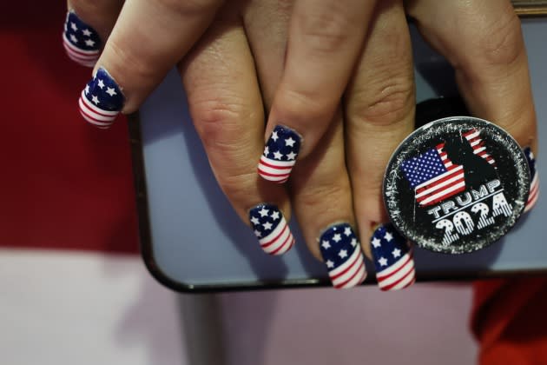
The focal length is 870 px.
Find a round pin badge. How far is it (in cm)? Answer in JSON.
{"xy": [456, 184], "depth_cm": 25.8}
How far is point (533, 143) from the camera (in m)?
0.273
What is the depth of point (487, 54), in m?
0.260
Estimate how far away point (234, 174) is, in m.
0.270
